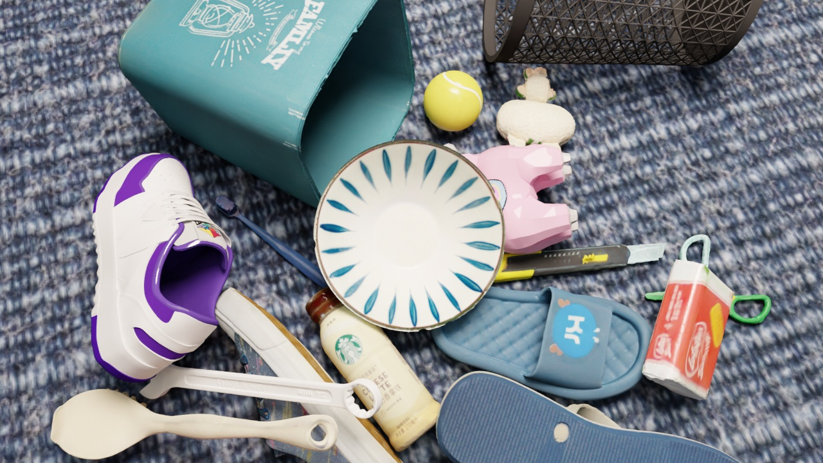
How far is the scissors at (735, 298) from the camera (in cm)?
60.3
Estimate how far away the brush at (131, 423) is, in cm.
49.8
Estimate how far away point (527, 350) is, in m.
0.53
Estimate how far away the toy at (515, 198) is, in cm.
60.4
